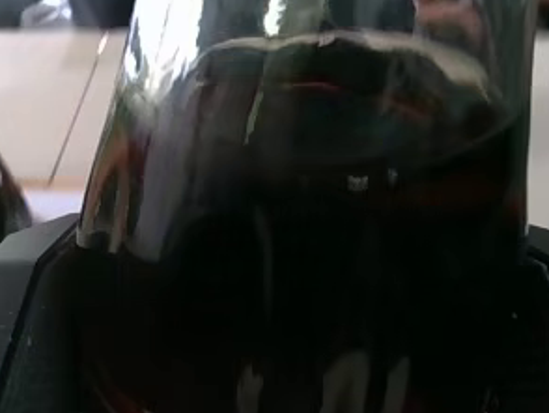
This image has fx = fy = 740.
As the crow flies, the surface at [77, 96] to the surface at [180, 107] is 452 mm.
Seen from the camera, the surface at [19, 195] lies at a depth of 211 mm.
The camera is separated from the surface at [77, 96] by 499 mm.
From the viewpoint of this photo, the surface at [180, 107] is 70 mm away.
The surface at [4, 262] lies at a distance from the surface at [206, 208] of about 26 mm.
